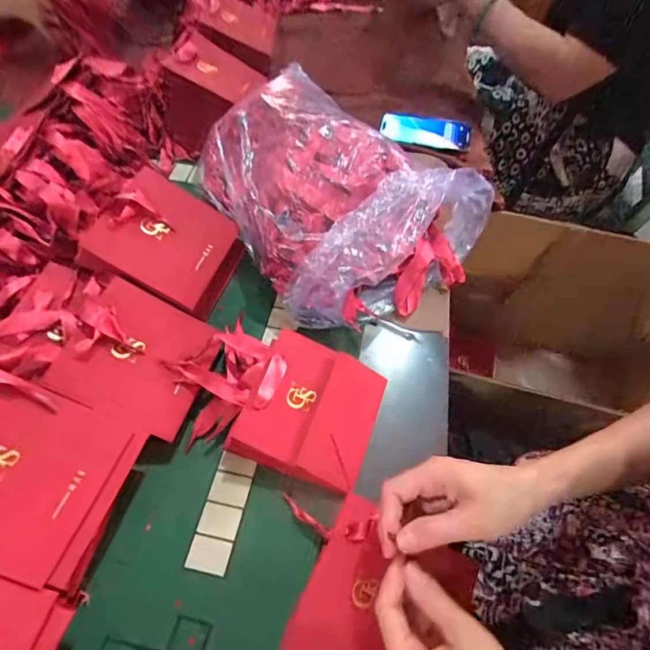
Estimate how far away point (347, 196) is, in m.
0.531
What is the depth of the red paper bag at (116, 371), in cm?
46.6
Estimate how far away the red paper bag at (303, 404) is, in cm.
48.0
